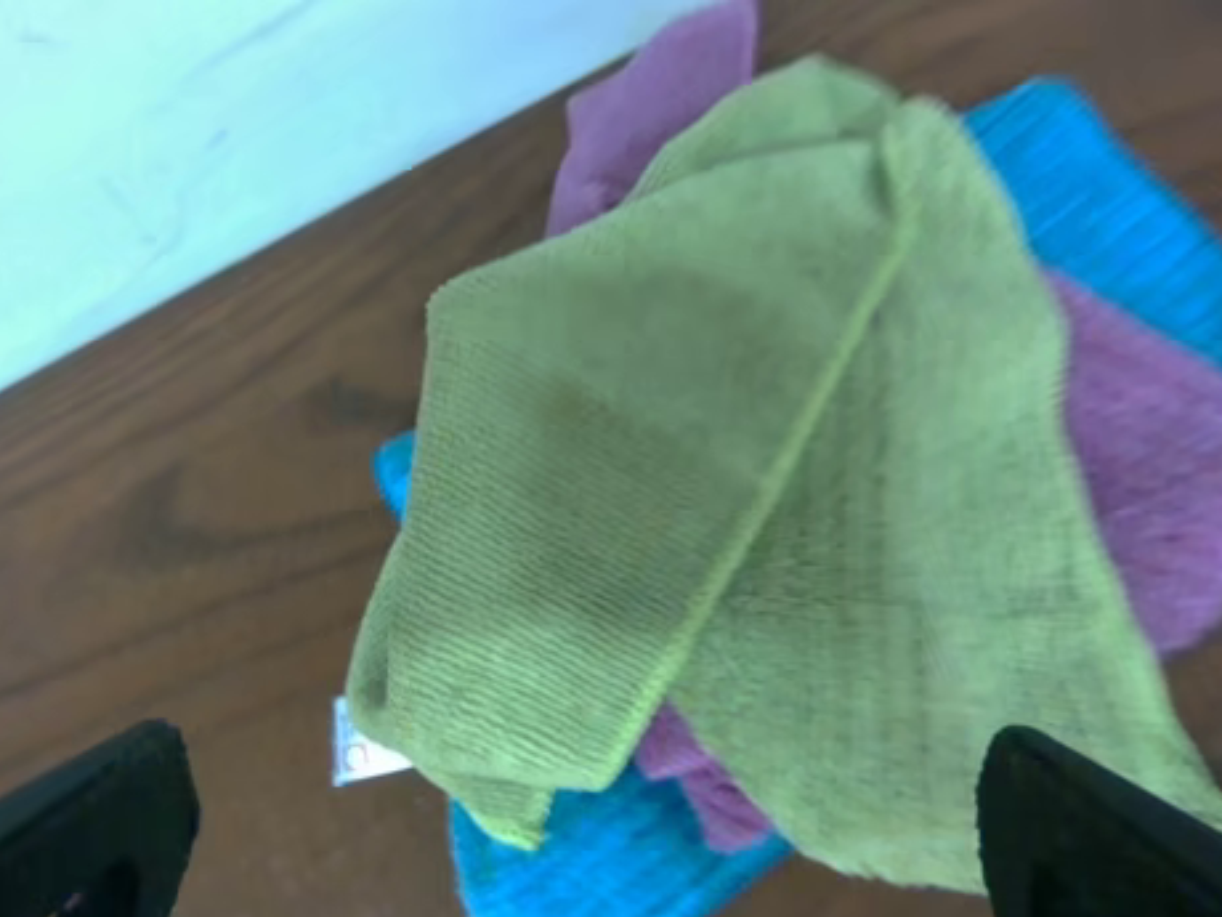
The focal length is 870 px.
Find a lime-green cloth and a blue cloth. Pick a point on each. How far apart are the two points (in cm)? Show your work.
Lime-green cloth: pixel (750, 522), depth ≈ 17.7 cm
Blue cloth: pixel (620, 886), depth ≈ 20.8 cm
Gap across the image ≈ 9.3 cm
Depth gap = 20.8 − 17.7 = 3.1 cm
Total distance = √(gap across the image² + depth gap²) = √(9.3² + 3.1²) = 9.8 cm
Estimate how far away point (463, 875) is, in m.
0.210
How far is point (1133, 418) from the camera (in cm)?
20.8
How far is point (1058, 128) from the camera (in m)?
0.241
